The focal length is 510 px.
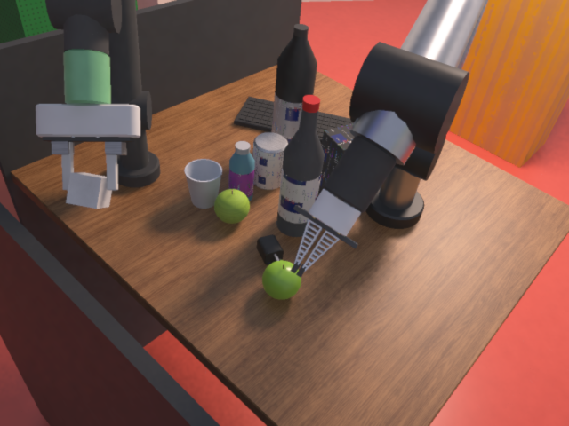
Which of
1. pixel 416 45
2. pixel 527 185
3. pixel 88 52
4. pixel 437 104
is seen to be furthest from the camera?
pixel 527 185

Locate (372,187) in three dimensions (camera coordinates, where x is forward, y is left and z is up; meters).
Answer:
(0.584, -0.102, 0.029)

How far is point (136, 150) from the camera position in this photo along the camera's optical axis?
1.076m

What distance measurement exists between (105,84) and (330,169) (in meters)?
0.470

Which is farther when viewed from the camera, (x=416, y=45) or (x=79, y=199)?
(x=79, y=199)

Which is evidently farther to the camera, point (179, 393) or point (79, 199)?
point (79, 199)

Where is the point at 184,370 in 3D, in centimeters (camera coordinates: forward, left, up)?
(182.8, 35.1, -55.6)

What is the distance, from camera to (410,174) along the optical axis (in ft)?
3.346

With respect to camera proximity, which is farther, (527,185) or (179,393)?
(527,185)

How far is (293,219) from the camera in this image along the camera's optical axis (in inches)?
40.08

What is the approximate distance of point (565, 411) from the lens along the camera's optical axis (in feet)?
5.947

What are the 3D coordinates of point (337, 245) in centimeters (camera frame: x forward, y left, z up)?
(104.4, -10.9, -6.7)

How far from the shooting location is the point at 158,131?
1.275 meters

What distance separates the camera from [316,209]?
1.940 feet

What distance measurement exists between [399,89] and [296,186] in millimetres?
429

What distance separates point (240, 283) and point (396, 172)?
38.4 cm

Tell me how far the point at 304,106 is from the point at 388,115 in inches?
12.90

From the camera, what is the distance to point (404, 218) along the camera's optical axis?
1072 millimetres

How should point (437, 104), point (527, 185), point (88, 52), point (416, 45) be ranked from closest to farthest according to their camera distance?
point (437, 104)
point (416, 45)
point (88, 52)
point (527, 185)

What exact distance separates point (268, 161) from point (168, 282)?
12.97 inches

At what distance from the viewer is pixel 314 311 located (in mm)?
921

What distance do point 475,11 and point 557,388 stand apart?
1711 mm

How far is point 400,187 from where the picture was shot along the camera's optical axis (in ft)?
3.435
